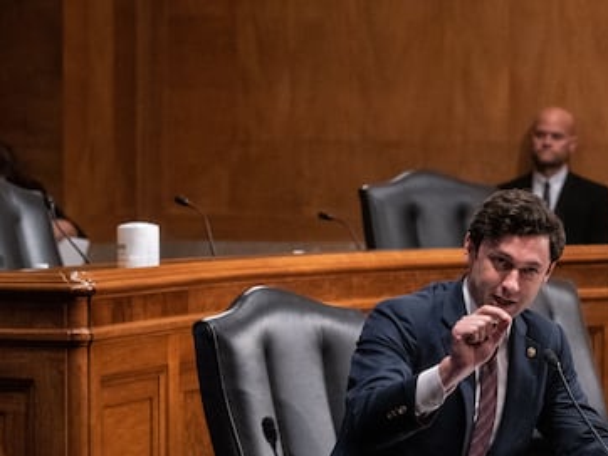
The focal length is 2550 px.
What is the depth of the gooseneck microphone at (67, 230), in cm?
936.8
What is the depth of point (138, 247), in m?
7.690
